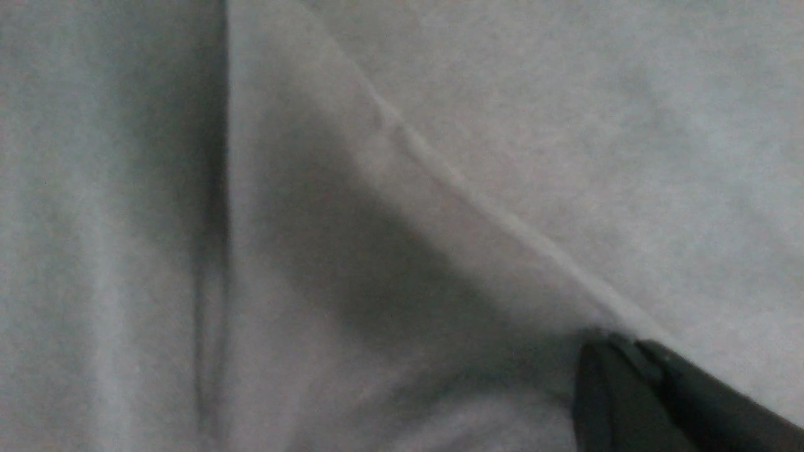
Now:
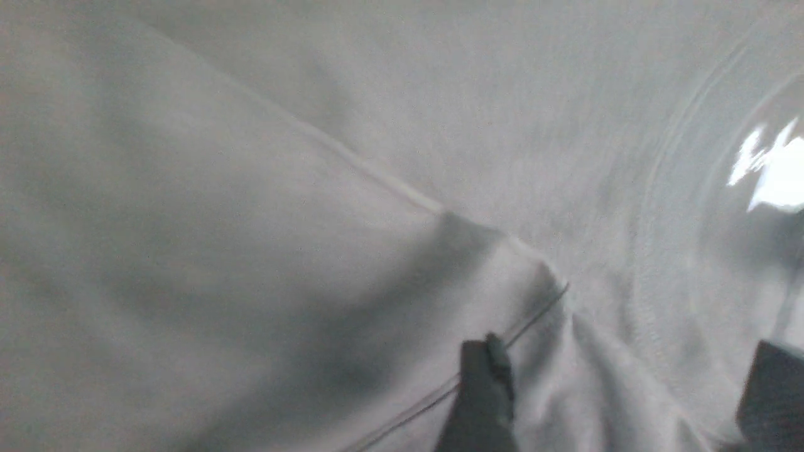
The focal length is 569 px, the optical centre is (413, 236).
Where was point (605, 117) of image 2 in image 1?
out of view
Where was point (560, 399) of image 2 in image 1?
out of view
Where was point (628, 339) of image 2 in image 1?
out of view
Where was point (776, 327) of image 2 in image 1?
out of view
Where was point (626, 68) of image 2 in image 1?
out of view
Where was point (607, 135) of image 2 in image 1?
out of view
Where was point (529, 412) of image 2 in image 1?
out of view
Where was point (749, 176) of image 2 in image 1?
out of view
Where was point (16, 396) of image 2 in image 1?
out of view
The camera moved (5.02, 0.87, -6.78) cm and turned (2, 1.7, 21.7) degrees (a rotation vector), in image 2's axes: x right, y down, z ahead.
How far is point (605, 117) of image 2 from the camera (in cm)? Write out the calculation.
In image 1: out of view, so can't triangulate
Estimated depth ~ 19.2 cm
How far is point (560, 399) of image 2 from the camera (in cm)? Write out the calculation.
In image 1: out of view, so can't triangulate
Estimated depth ~ 20.5 cm
